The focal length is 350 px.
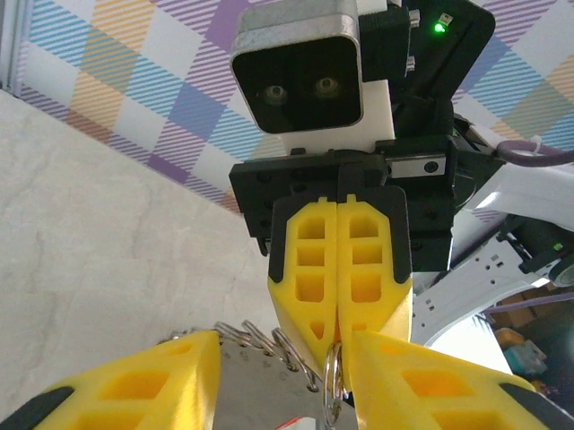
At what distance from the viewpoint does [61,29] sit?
23.93 inches

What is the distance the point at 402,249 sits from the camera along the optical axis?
4.72 inches

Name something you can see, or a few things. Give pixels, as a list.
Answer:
- keyring (333, 383)
- key (298, 422)

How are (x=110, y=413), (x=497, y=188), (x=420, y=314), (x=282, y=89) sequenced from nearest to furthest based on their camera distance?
(x=110, y=413)
(x=282, y=89)
(x=497, y=188)
(x=420, y=314)

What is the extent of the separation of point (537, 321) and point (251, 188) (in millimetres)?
3030

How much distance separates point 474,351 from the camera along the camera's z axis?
2.812 feet

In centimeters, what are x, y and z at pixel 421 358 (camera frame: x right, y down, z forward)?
(2.9, 3.0, 7.3)

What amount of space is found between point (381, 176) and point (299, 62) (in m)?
0.06

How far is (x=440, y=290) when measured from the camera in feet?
1.62

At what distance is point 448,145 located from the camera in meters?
0.15

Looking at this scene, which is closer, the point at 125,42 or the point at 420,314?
the point at 420,314

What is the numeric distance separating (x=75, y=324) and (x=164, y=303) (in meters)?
0.12

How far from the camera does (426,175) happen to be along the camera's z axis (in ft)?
0.52

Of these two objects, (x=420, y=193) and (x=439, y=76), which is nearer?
(x=420, y=193)

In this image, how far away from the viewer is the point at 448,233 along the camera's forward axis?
0.543 feet

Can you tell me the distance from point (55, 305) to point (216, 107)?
0.43 m

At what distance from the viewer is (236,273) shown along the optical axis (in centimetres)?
62.0

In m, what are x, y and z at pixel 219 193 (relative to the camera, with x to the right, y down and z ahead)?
(-0.140, -0.050, 0.791)
